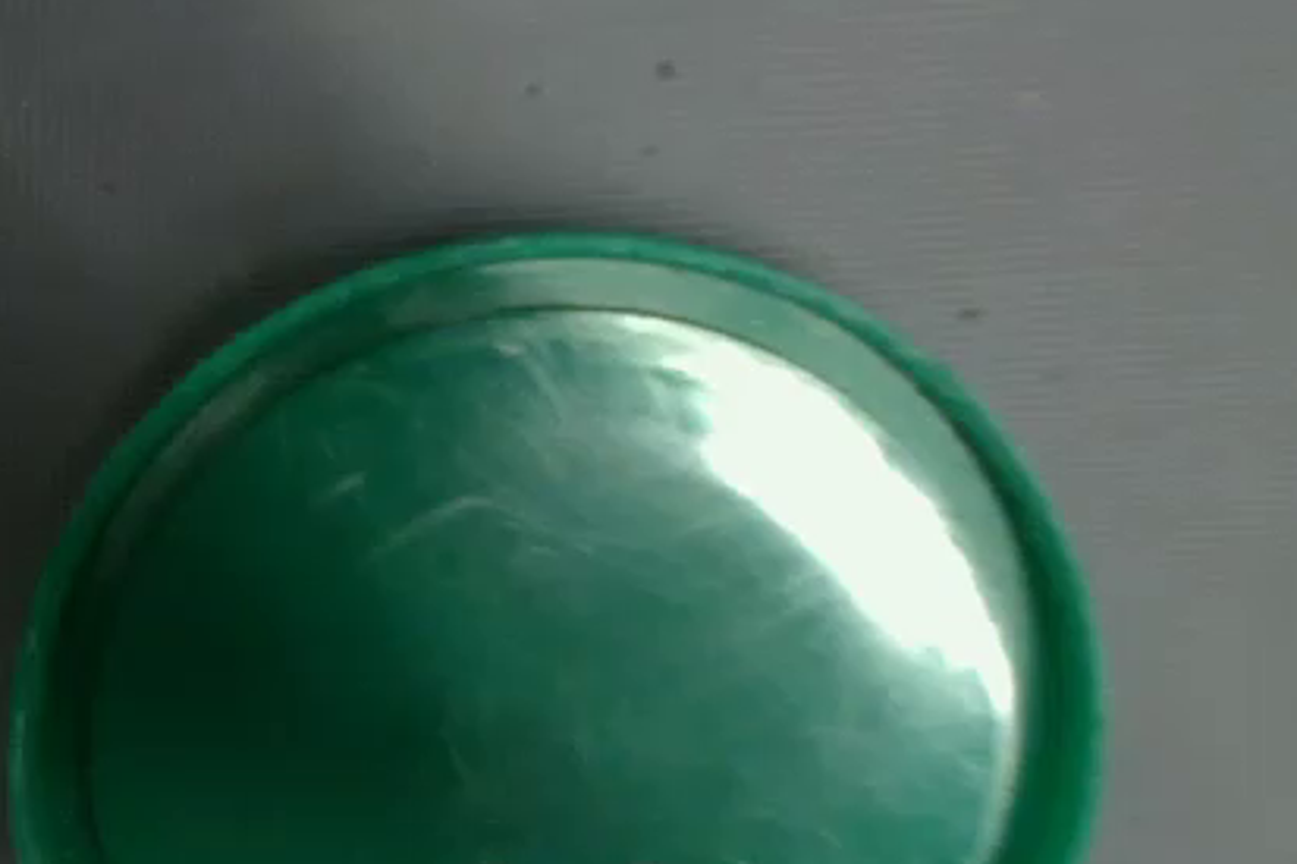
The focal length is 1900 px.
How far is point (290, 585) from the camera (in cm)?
15.1
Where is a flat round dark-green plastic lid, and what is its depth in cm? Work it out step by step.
Pixel: (551, 695)
Edges: (11, 757), (1091, 637)
Size in the image = sqrt((1091 - 11)^2 + (757 - 637)^2) = 1087 px
Physical size ≈ 8.8 cm
Depth = focal length * physical size / size in the image = 1900 * 8.8 / 1087 = 15.4 cm
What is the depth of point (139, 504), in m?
0.15
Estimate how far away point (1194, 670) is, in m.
0.16
